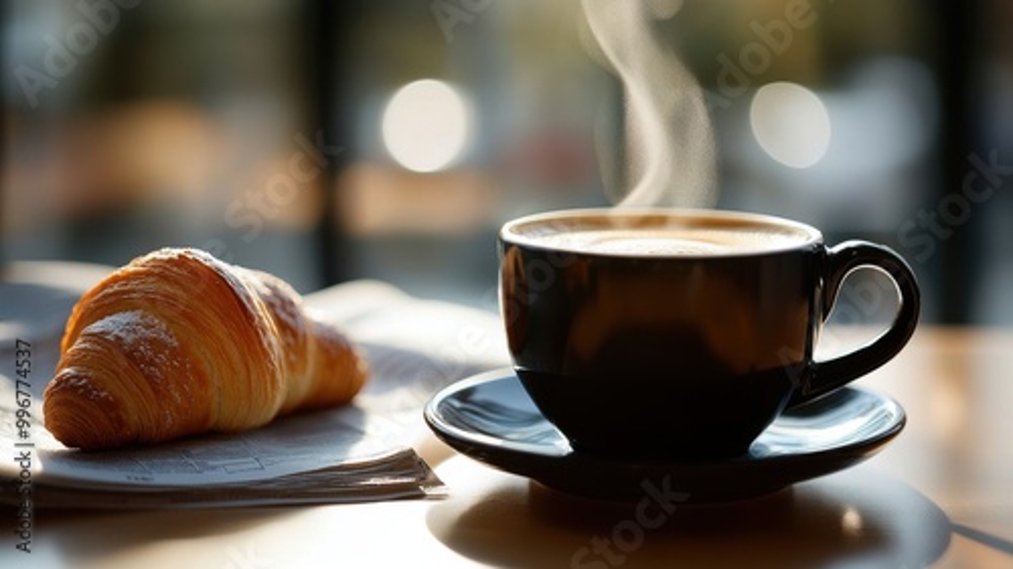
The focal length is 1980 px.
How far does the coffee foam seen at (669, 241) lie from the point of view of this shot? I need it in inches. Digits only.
24.6

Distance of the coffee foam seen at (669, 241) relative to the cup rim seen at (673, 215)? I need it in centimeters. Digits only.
2.7

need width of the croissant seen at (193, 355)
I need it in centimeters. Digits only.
5.9

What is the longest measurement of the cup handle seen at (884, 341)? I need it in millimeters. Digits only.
48

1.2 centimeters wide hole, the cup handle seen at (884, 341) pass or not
No.

